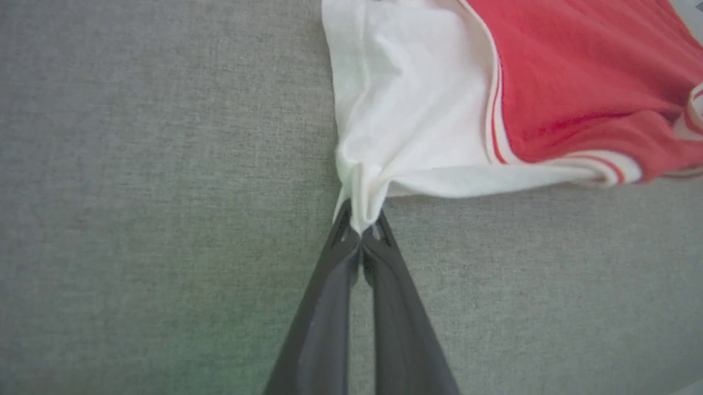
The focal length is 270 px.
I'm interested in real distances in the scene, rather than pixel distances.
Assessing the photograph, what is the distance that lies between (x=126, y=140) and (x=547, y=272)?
0.21 metres

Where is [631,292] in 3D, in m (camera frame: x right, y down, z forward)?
(0.180, 0.067, 0.162)

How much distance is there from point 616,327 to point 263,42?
0.26 m

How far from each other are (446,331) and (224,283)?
103 millimetres

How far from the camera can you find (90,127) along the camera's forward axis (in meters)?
0.10

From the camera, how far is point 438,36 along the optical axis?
0.14 m

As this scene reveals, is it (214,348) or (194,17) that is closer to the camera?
(214,348)

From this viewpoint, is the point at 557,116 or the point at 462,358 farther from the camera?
the point at 557,116

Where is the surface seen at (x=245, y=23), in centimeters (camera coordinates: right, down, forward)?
(-4.9, -7.9, 12.7)

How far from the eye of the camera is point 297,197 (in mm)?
116

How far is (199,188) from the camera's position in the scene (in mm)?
107

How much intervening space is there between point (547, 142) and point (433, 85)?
7.5 cm

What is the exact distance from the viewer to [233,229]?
10.7 centimetres

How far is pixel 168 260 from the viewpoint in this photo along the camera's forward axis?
9.9 centimetres

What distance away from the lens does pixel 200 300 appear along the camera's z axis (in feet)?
0.33

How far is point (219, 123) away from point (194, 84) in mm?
20

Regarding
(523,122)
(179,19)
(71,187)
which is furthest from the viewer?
(523,122)

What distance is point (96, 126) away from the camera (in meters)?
0.10

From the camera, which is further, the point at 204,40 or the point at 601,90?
the point at 601,90

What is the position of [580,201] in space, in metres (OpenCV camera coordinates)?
(0.142, 0.008, 0.162)

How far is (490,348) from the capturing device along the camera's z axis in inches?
5.23

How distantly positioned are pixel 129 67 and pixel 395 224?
0.13m

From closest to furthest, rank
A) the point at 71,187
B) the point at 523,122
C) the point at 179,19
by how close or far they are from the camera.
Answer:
1. the point at 71,187
2. the point at 179,19
3. the point at 523,122
